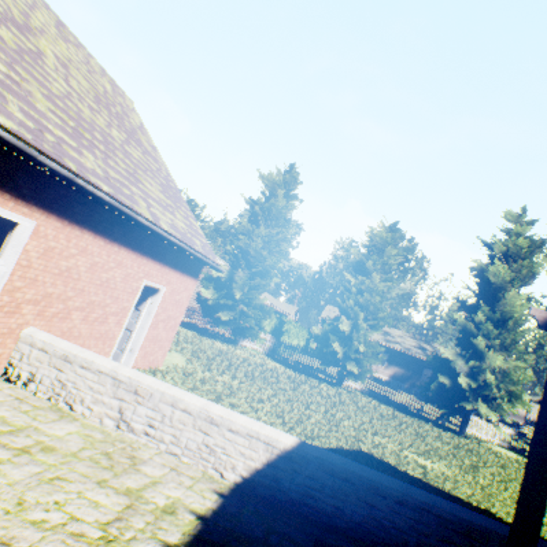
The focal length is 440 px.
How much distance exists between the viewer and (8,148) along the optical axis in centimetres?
543

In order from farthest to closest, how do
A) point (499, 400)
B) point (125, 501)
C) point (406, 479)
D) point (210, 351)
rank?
point (499, 400) → point (210, 351) → point (406, 479) → point (125, 501)

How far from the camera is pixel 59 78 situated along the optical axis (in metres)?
8.61

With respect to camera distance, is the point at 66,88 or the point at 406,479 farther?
the point at 406,479

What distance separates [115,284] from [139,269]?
0.78 m

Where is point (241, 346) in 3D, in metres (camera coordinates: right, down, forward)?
(-1.97, 4.74, 30.17)

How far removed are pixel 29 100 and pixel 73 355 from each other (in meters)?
3.86

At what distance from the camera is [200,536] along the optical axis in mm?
4841

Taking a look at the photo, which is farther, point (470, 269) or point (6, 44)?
point (470, 269)

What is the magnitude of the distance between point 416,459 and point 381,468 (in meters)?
3.15

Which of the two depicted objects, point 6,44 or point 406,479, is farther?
point 406,479

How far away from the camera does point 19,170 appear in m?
6.13

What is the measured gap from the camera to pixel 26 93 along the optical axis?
655cm

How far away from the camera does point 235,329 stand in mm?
28106

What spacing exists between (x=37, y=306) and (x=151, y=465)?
3267mm

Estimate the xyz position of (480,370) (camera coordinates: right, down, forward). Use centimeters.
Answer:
(1151, 532, 2395)

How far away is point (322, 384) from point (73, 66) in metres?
19.8

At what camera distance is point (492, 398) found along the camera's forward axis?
2403 centimetres

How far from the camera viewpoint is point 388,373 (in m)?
49.0

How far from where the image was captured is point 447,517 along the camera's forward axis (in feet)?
19.6

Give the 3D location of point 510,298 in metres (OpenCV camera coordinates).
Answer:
(13.66, 1.38, 24.34)

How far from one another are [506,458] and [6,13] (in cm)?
2468

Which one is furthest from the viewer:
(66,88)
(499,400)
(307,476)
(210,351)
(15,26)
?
(499,400)
